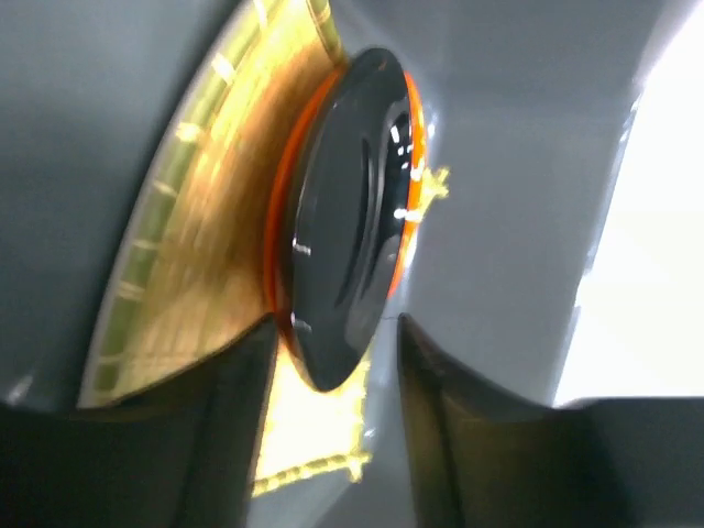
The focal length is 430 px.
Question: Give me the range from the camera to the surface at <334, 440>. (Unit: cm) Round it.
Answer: Estimated at 27 centimeters.

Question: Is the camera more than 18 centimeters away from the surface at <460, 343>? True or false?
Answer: true

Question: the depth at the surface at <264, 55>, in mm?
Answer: Looks like 135 millimeters.

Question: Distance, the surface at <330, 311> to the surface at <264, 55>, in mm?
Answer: Approximately 91 millimeters.

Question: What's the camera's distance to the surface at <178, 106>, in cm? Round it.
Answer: Somewhere near 12 centimeters.

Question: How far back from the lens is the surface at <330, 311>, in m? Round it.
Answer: Looks like 0.16 meters.

